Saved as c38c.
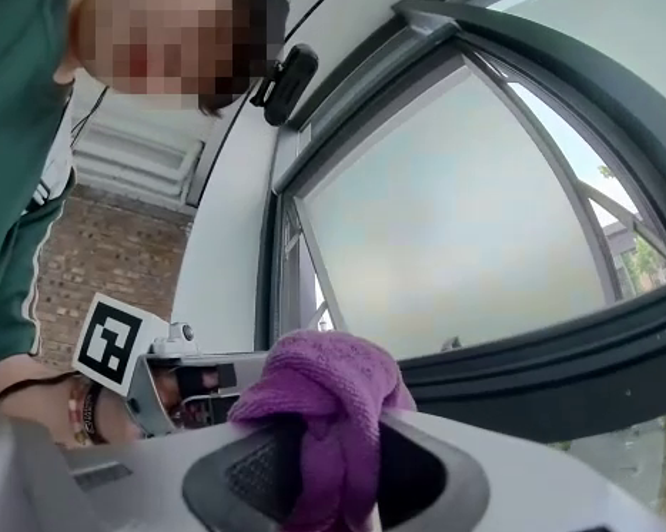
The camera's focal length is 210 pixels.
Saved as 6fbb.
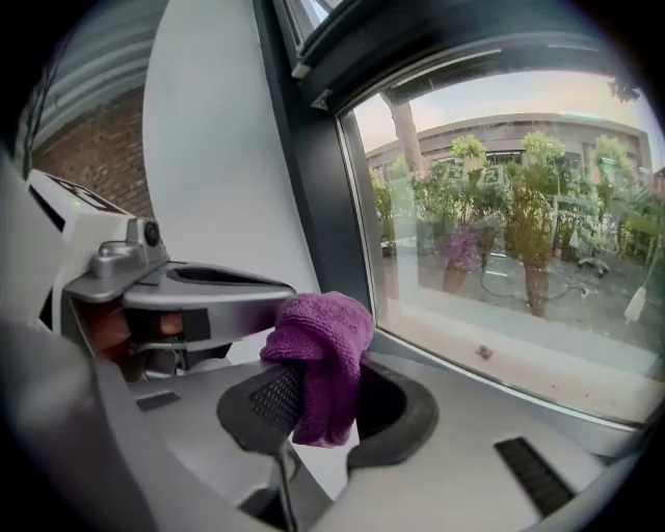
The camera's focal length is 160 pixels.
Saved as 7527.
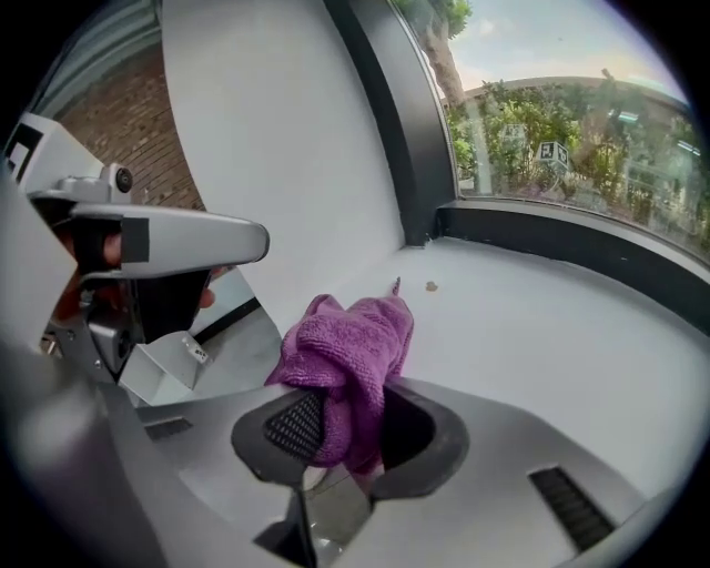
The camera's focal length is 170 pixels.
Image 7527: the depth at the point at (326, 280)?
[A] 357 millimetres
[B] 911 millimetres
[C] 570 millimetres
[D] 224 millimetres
[D] 224 millimetres
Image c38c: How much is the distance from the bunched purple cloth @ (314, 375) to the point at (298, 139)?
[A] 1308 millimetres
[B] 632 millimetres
[A] 1308 millimetres
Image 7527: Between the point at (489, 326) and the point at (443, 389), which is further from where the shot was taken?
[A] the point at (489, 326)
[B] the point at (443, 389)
[A] the point at (489, 326)
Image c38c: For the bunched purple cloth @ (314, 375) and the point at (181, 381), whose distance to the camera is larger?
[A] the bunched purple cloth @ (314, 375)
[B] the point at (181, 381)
[B] the point at (181, 381)
